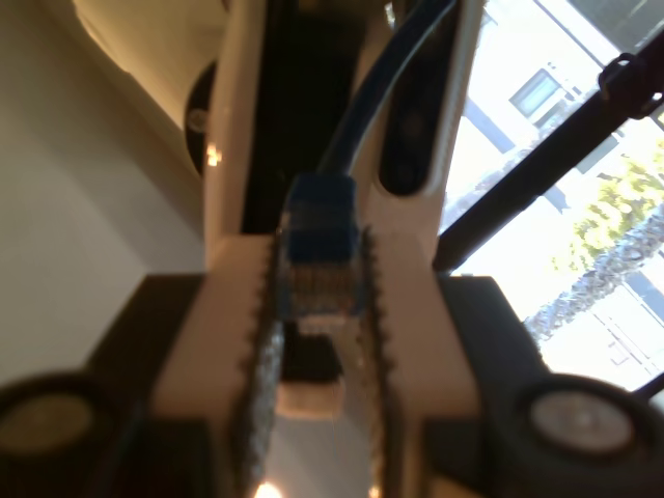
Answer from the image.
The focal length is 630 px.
How distant is the surface at 556,97 from the surface at 143,230?
Approx. 5.5 ft.

Not the pixel distance, the real one: how far is the surface at 545,286 from the surface at 558,75?
Approx. 2.7 ft.

Kindly provide the distance between the surface at 79,163 and the surface at 136,201.
Approx. 0.8 ft.

